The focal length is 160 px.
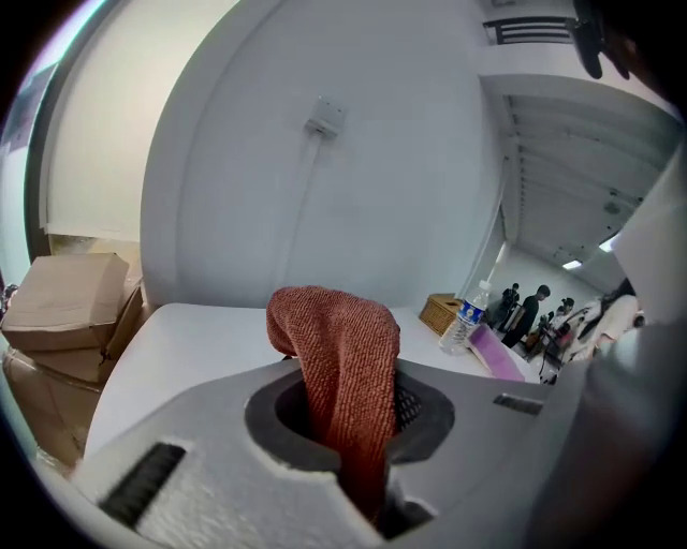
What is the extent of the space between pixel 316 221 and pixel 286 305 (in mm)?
380

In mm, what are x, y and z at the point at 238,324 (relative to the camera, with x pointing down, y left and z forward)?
(105, 217, 290)

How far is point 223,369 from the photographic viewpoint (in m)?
0.193

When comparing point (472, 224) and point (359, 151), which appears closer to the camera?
point (359, 151)

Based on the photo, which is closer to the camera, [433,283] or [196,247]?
[196,247]

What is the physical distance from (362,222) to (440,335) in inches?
18.31

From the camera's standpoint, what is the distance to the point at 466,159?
680mm

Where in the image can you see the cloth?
(335, 327)

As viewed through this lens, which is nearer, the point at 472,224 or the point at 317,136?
the point at 317,136

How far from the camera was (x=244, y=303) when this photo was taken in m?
0.417

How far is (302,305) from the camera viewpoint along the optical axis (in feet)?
0.315

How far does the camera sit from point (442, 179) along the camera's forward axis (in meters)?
0.639

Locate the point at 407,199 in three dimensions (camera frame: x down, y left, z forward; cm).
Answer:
(-28.8, -24.6, 57.5)

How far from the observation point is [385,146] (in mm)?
434

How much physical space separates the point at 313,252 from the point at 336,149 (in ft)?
0.979

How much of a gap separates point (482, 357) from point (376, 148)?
0.727m

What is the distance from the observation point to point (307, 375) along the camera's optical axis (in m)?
0.078

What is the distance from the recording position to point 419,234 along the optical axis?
0.694m
